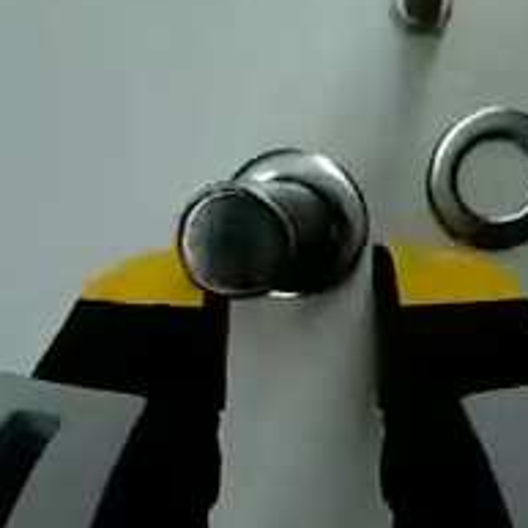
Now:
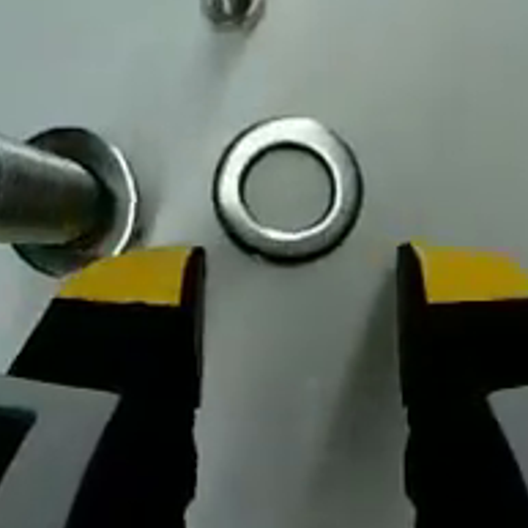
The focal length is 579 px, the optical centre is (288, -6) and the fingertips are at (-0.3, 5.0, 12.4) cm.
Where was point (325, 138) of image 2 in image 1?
[527, 124]
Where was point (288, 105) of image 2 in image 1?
[489, 97]
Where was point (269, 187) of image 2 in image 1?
[478, 177]
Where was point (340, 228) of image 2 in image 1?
out of view
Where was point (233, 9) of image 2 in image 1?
[432, 14]
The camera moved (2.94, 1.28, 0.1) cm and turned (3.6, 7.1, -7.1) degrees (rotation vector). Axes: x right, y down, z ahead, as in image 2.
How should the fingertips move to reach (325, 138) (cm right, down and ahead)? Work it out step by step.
Same point in image 1: (527, 124)
Lens distortion: too large to triangulate
Depth ≈ 14.0 cm
Right of the camera = (x - centre x) · depth / focal length = (325 - 288) · 14.0 / 579 = 0.9 cm
Down from the camera = (y - centre y) · depth / focal length = (138 - (-6)) · 14.0 / 579 = 3.5 cm
From the fingertips = (right, down, depth) - fingertips = (0.9, 3.5, 14.0) - (-0.3, 5.0, 12.4) = (1.2, -1.5, 1.6) cm
Between the fingers? no
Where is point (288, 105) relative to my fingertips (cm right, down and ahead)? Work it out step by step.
Same point in image 1: (489, 97)
Lens distortion: too large to triangulate
Depth ≈ 14.4 cm
Right of the camera = (x - centre x) · depth / focal length = (288 - 288) · 14.4 / 579 = 0.0 cm
Down from the camera = (y - centre y) · depth / focal length = (105 - (-6)) · 14.4 / 579 = 2.8 cm
From the fingertips = (right, down, depth) - fingertips = (0.0, 2.8, 14.4) - (-0.3, 5.0, 12.4) = (0.3, -2.2, 2.0) cm
Between the fingers? no
